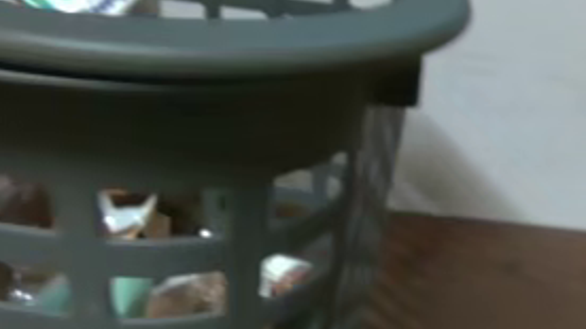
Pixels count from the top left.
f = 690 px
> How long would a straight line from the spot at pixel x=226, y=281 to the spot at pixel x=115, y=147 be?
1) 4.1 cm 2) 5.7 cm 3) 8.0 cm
1)
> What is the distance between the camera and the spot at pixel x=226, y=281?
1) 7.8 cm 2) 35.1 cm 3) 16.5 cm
3)
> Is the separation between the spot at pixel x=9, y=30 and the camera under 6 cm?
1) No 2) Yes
1)
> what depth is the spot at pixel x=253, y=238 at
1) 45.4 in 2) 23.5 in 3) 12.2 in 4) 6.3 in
4)
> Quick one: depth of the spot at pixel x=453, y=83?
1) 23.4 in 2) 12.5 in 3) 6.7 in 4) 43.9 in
1)
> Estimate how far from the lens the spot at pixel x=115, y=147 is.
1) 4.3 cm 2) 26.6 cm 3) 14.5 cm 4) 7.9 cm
3)
